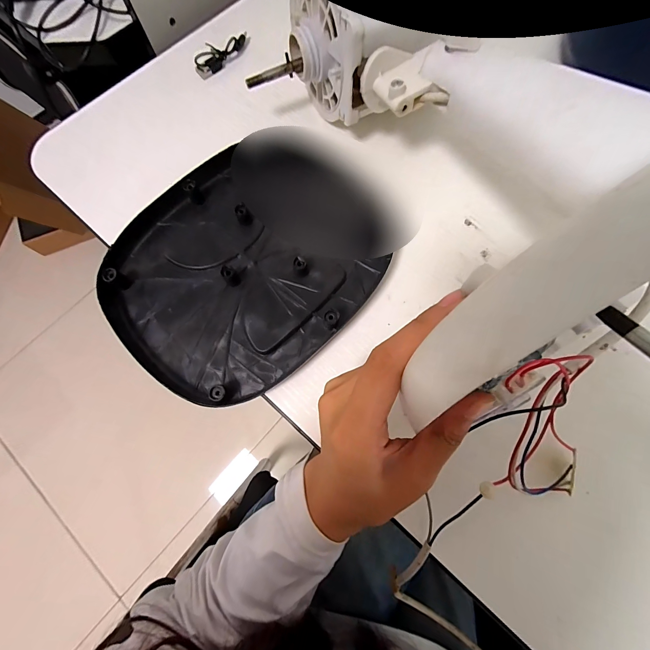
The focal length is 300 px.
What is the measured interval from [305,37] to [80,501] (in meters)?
1.672

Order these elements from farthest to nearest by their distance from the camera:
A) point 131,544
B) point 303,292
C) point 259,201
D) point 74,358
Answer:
point 131,544
point 74,358
point 259,201
point 303,292

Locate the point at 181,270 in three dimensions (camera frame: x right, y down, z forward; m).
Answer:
(-0.121, -0.046, 0.255)

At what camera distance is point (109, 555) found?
1206mm

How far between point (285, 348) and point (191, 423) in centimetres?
136.9

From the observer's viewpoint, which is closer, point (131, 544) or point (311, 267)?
point (311, 267)

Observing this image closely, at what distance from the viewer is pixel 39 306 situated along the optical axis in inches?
38.74

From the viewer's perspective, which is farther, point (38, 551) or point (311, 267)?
point (38, 551)

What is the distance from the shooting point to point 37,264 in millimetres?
1020

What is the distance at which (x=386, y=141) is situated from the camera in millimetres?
299

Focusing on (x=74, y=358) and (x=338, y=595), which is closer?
(x=338, y=595)

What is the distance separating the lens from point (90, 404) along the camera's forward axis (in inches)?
47.47

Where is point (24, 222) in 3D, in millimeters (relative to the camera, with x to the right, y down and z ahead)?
(-1007, -343, 1011)

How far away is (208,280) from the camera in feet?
0.829

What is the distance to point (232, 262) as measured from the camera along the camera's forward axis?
25.4cm

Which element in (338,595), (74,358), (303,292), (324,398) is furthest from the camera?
(74,358)

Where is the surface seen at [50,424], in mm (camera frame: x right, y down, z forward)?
(-1038, 377, 1140)

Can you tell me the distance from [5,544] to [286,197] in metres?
1.707

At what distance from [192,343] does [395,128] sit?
0.283 m

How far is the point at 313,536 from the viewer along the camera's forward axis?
17.9cm

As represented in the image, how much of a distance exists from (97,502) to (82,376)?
1.796 ft

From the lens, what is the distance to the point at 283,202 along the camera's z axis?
0.276m

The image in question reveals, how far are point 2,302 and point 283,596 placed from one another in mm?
1359
